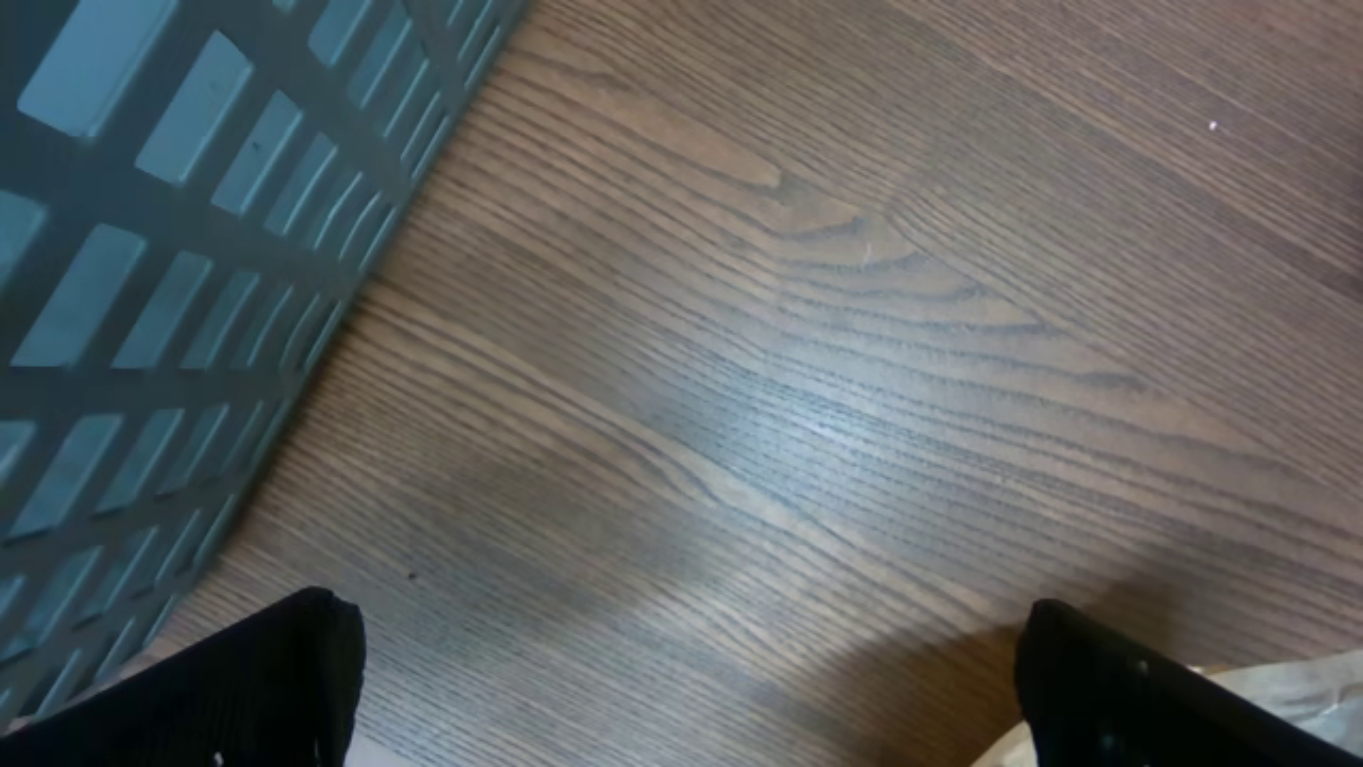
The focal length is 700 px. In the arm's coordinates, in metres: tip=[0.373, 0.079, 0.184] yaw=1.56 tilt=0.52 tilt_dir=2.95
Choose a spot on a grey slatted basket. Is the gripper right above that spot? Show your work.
Grey slatted basket: at (143, 348)
Spot straight below the gripper: (634, 490)
Gap right in the image: about -0.108 m
Gap up in the image: about 0.043 m
Image right, in the arm's axes = (cos(yaw), sin(yaw)) = (cos(1.56), sin(1.56)) = (0.011, 1.000)
Image up, in the arm's axes = (-sin(yaw), cos(yaw)) = (-1.000, 0.011)
Move = gap right * image right + gap up * image up = -0.108 * (0.011, 1.000) + 0.043 * (-1.000, 0.011) = (-0.044, -0.108) m
New position = tip + move = (0.373, 0.079) + (-0.044, -0.108) = (0.329, -0.029) m
Distance to move = sqrt((-0.044)^2 + (-0.108)^2) = 0.117 m
Lined up (within 0.02 m)? 0.117 >= 0.02, so no
